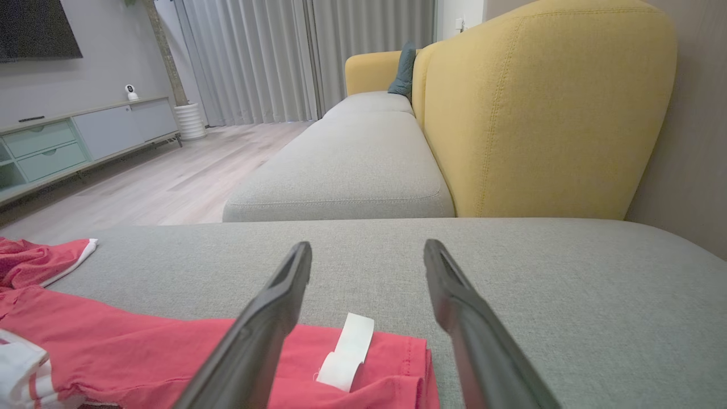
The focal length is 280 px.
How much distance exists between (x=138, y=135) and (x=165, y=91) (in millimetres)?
997

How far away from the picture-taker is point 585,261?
12.88 inches

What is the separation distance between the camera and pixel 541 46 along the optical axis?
16.31 inches

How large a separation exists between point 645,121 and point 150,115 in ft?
10.706

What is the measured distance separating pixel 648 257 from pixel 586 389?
0.242 meters

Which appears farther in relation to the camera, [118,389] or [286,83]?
[286,83]

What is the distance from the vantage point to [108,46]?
2370 millimetres

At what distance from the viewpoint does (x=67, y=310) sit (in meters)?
0.275

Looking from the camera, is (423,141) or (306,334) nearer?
(306,334)

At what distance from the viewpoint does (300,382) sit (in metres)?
0.205

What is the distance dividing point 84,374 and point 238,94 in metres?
4.156

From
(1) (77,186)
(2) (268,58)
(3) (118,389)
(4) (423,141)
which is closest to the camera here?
(3) (118,389)

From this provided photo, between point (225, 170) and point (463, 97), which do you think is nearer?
point (463, 97)

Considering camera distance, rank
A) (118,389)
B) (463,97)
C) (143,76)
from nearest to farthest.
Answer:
(118,389), (463,97), (143,76)

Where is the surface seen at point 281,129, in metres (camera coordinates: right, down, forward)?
(-0.979, -1.155, 3.300)

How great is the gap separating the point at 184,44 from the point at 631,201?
4490mm

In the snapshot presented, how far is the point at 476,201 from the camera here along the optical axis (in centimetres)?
57.4

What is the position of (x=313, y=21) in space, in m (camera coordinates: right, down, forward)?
(-0.588, -2.378, 3.174)

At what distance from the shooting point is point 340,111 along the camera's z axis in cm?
170.5

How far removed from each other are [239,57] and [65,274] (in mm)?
3899

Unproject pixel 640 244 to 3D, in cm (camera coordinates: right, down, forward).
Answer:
(37.1, 2.3, 36.2)

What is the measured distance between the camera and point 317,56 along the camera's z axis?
11.017 feet

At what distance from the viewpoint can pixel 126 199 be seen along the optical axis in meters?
1.690
